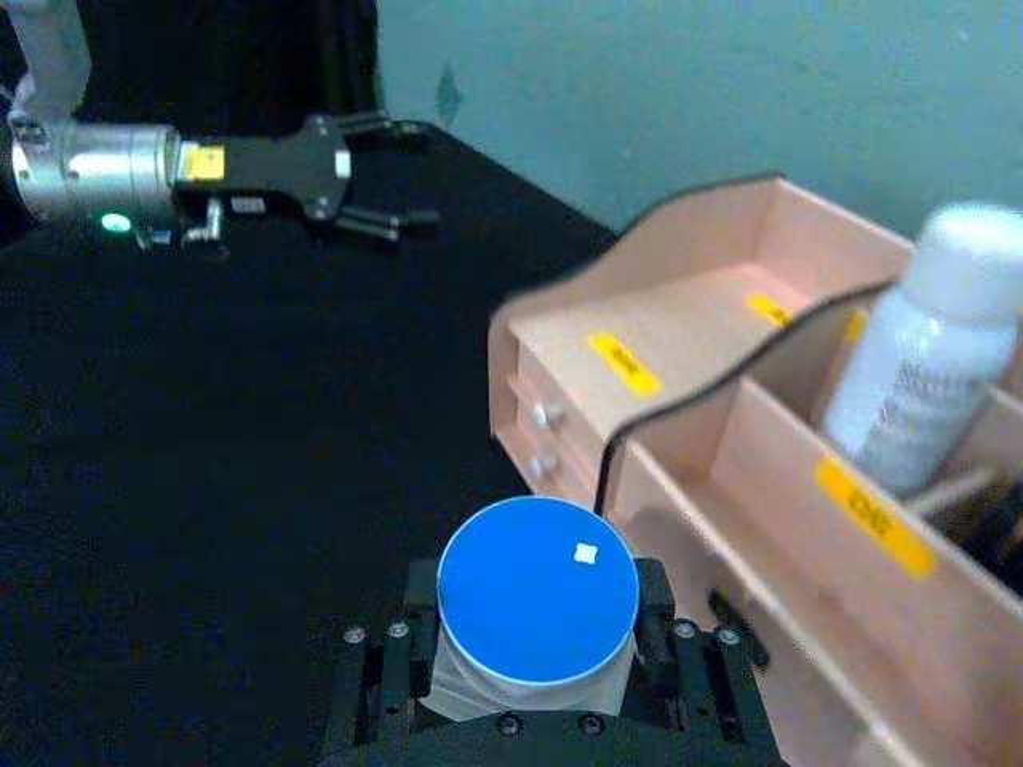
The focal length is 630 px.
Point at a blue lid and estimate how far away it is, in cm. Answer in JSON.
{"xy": [537, 582], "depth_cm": 14.7}
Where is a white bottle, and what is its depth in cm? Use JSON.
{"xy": [935, 344], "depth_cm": 20.1}
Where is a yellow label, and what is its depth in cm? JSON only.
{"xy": [851, 496], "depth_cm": 23.1}
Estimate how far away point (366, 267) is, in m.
0.548
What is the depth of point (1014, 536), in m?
0.198
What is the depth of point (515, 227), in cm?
61.6
